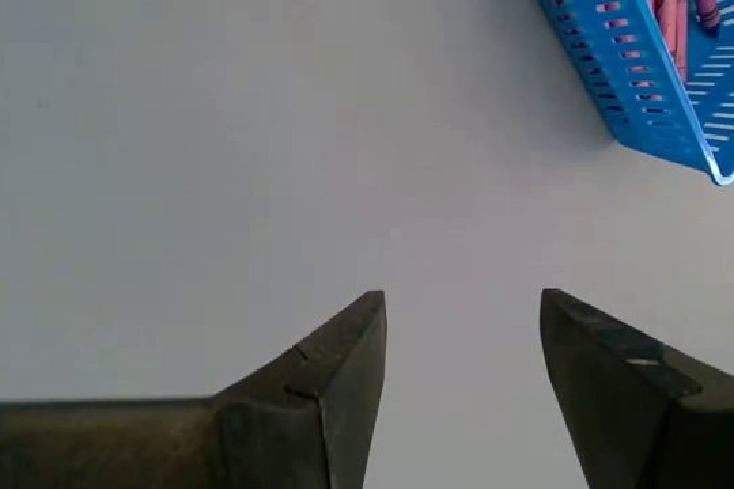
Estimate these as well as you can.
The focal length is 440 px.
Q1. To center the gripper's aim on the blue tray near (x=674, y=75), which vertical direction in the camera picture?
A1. up

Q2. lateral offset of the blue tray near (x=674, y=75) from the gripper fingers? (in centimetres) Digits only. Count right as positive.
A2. 8.1

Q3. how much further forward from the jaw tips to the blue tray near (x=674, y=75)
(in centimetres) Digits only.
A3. 7.4

